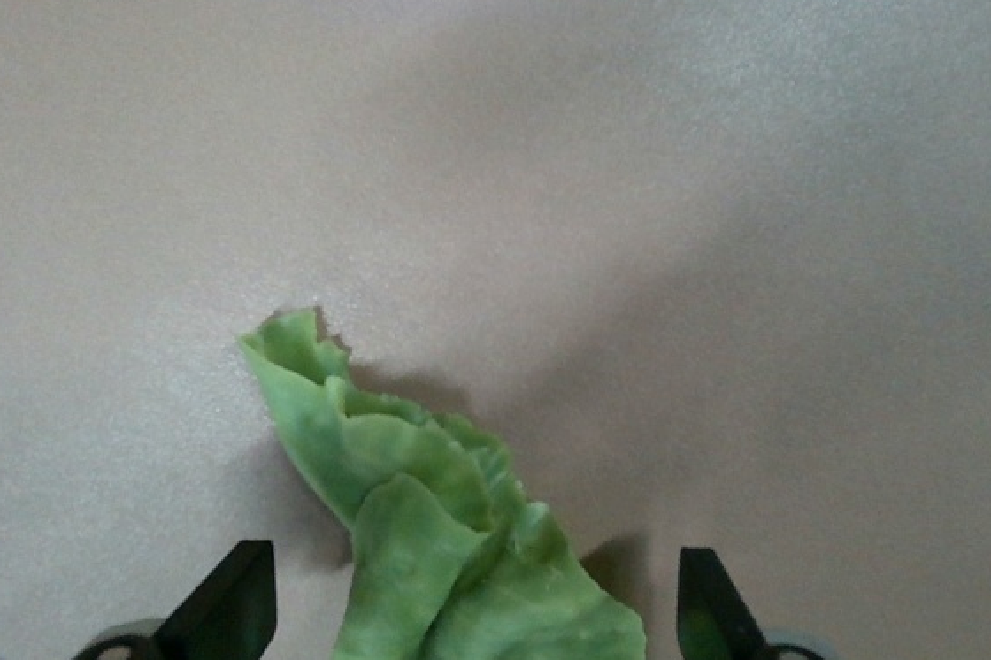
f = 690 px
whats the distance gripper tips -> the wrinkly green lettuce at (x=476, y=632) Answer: The gap between the jaw tips and the wrinkly green lettuce at (x=476, y=632) is about 17 mm.
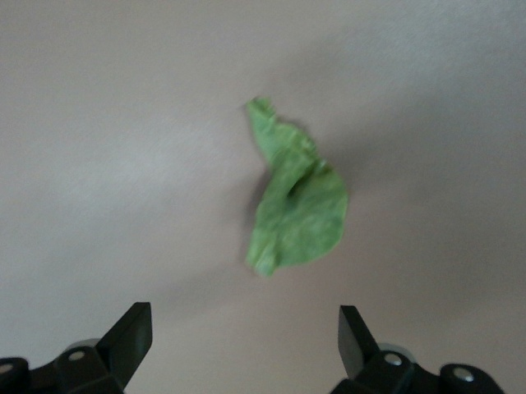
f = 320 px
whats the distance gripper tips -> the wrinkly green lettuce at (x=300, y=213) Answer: The gap between the jaw tips and the wrinkly green lettuce at (x=300, y=213) is about 117 mm.
